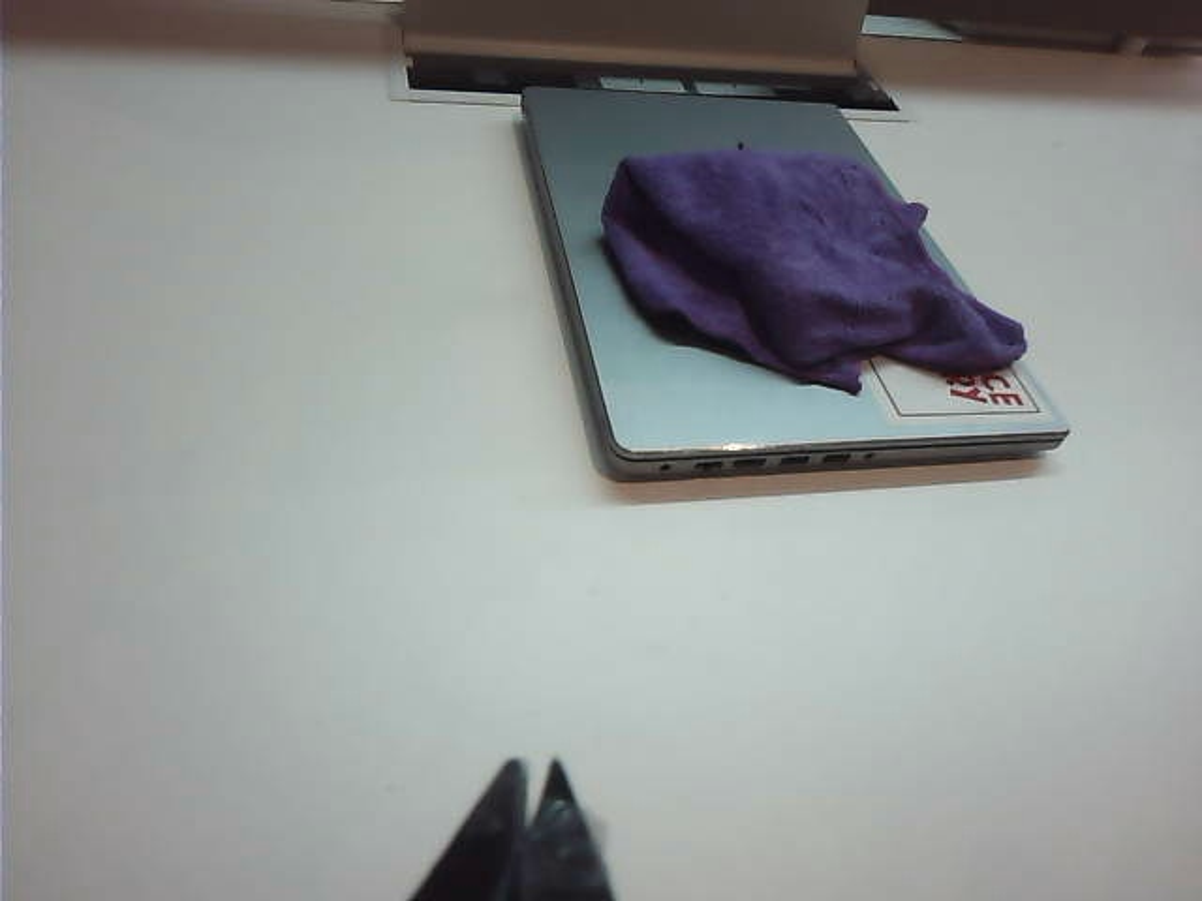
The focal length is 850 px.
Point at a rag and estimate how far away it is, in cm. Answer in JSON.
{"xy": [801, 261], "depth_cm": 41.2}
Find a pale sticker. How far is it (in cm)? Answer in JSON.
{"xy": [958, 389], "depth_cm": 42.3}
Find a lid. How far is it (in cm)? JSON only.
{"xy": [677, 385], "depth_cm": 39.5}
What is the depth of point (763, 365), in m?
0.415
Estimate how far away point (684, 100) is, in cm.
59.7
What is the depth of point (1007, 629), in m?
0.353
